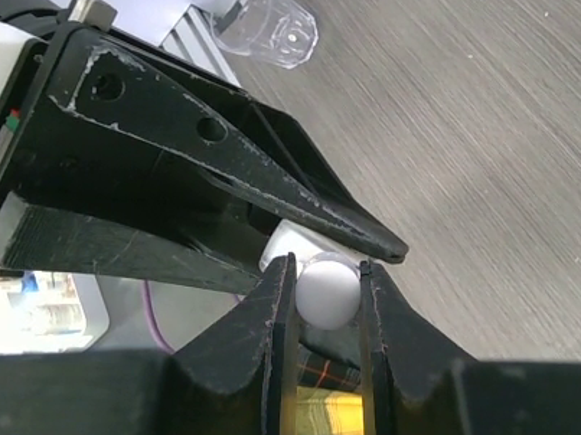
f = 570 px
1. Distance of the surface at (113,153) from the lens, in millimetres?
The camera is separated from the surface at (113,153) by 187 millimetres.
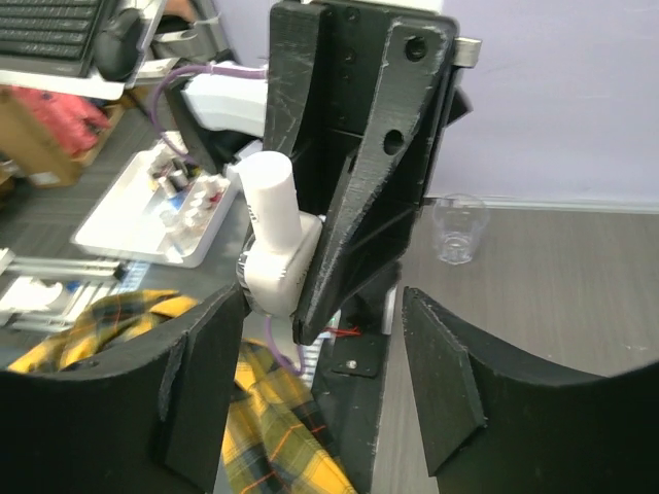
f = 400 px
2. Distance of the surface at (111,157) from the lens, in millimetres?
The camera is separated from the surface at (111,157) by 2444 millimetres.
